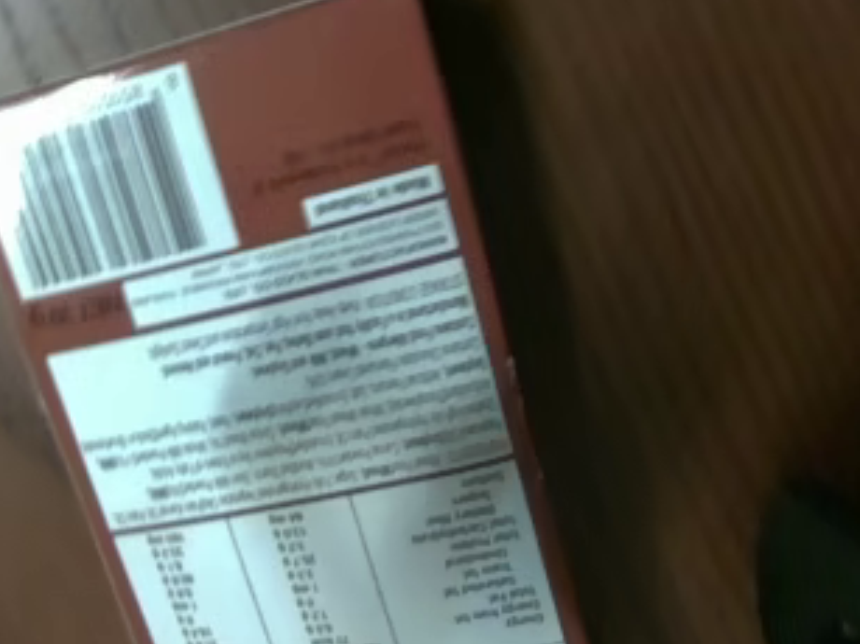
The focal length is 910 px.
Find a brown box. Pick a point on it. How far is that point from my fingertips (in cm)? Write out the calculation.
Where the fingertips would meet: pixel (300, 550), depth ≈ 9.5 cm
Brown box: pixel (219, 191), depth ≈ 13.9 cm
Ahead = object depth - fingertip depth = 13.9 - 9.5 = 4.4 cm
Right of the fingertips ≈ -1.2 cm
Down from the fingertips ≈ -3.9 cm
Total distance = √(ahead² + right² + down²) = √(4.4² + (-1.2)² + (-3.9)²) = 6.0 cm
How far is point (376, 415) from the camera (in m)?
0.143
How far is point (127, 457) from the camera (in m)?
0.152
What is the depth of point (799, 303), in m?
0.154
